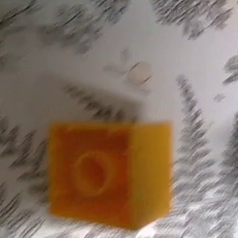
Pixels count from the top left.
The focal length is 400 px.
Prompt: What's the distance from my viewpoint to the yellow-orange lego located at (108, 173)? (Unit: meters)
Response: It's about 0.123 m away.

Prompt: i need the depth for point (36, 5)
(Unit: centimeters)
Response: Close to 13.6 cm.

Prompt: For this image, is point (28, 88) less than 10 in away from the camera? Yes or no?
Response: yes

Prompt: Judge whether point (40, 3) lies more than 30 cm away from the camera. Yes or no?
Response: no

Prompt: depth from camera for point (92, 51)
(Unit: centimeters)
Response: 14.3 cm or so.

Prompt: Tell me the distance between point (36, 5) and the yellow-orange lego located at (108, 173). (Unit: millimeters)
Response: It's about 63 mm.

